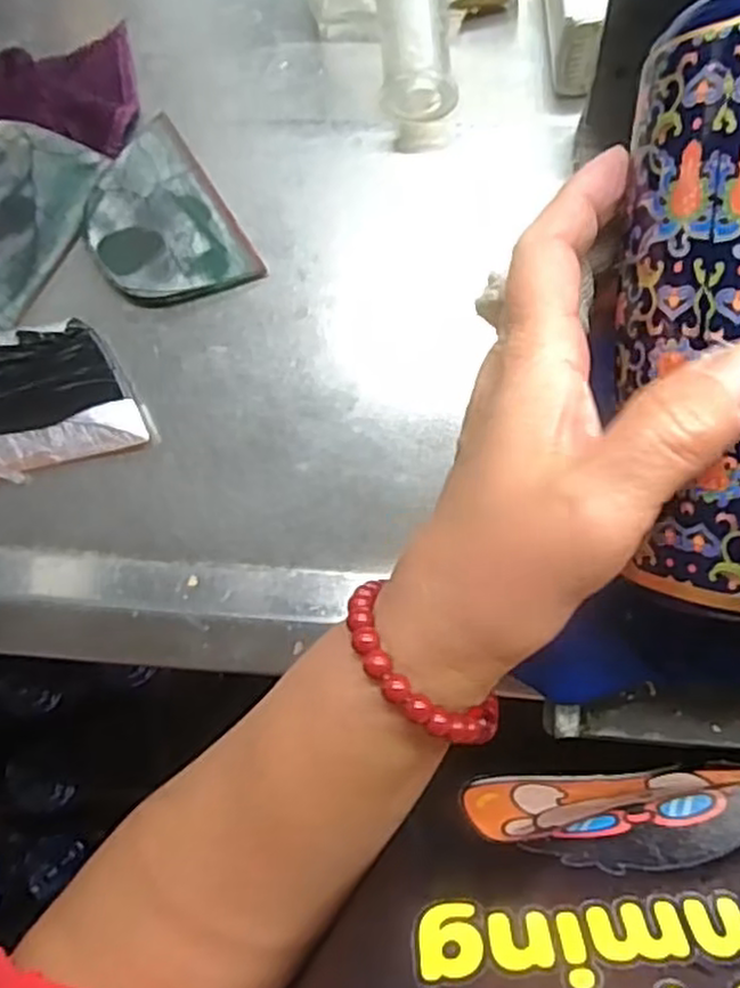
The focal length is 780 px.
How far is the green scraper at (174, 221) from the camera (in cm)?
33.4
